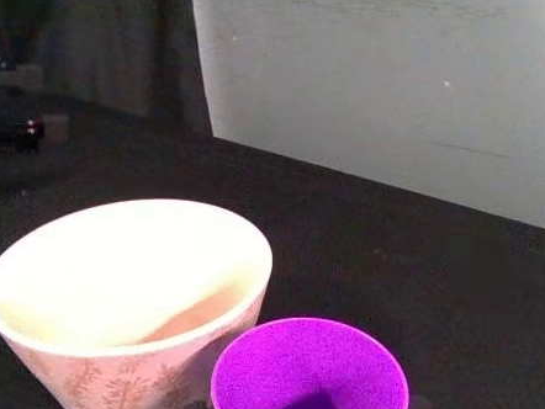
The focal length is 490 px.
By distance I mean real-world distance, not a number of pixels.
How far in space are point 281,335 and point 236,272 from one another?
11.9 cm

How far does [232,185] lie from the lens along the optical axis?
0.495m

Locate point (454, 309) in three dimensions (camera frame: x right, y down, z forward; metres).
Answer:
(0.121, 0.071, 0.320)

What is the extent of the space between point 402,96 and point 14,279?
2.134 feet

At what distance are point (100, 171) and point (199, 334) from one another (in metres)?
0.392

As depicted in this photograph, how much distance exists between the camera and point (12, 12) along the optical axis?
0.794 metres

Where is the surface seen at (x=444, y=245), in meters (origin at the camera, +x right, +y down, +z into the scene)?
(0.137, 0.033, 0.385)

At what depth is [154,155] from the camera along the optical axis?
572 mm

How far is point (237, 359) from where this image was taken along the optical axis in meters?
0.151

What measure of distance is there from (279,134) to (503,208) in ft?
1.369

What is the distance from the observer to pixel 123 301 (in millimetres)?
292

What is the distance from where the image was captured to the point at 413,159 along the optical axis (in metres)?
0.785

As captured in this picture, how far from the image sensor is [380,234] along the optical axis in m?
0.401

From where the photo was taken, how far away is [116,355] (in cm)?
17.4

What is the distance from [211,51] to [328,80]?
0.268 m

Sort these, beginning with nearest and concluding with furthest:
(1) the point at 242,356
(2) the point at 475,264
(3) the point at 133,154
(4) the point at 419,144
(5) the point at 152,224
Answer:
(1) the point at 242,356, (5) the point at 152,224, (2) the point at 475,264, (3) the point at 133,154, (4) the point at 419,144

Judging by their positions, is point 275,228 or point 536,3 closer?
point 275,228

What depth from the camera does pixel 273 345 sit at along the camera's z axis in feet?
0.515

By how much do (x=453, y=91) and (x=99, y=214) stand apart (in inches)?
23.03

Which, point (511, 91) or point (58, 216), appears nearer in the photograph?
point (58, 216)

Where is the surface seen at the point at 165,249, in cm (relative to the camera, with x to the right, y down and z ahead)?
(-6.5, 2.8, 29.6)

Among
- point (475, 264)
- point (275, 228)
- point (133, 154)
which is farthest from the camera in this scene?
point (133, 154)

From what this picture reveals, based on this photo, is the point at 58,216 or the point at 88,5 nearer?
the point at 58,216
